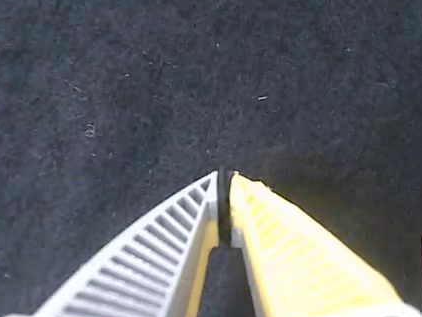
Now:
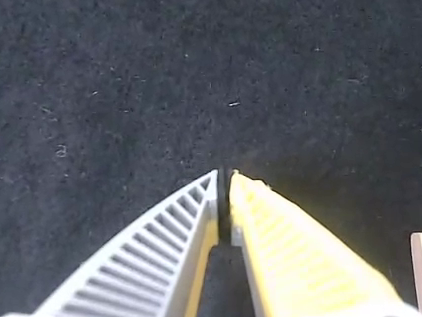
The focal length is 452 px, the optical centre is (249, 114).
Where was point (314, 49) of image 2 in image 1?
[345, 49]
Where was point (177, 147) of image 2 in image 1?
[203, 136]
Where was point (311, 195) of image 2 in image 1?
[332, 194]
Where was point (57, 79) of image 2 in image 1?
[89, 58]
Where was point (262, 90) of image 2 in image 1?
[291, 86]
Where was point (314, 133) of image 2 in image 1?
[340, 133]
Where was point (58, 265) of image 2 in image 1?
[80, 242]
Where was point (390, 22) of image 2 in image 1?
out of view
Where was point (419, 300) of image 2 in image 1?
out of view
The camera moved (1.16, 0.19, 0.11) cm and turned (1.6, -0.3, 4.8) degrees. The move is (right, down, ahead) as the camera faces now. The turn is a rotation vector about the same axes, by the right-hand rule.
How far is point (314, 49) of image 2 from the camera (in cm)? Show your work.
In image 1: (345, 49)
Lens distortion: small
Corrected for the turn = (345, 49) rotated by (-1.6, 0.3, -4.8) degrees = (342, 54)
Shift in x = 342 − 314 = 28 px
Pixels from centre = 342 − 249 = 93 px
Depth = (focal length × move right − pixels from centre × move ahead) ÷ shift = (452 × 1.16 − 93 × 0.11) ÷ 28 = (524.32 − 10.23) ÷ 28 = 514.09 ÷ 28 = 18.4 cm
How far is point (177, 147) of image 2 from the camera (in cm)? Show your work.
In image 1: (203, 136)
Lens distortion: small
Corrected for the turn = (203, 136) rotated by (-1.6, 0.3, -4.8) degrees = (208, 152)
Shift in x = 208 − 177 = 31 px
Pixels from centre = 208 − 249 = -41 px
Depth = (focal length × move right − pixels from centre × move ahead) ÷ shift = (452 × 1.16 − (-41) × 0.11) ÷ 31 = (524.32 − (-4.51)) ÷ 31 = 528.83 ÷ 31 = 17.1 cm
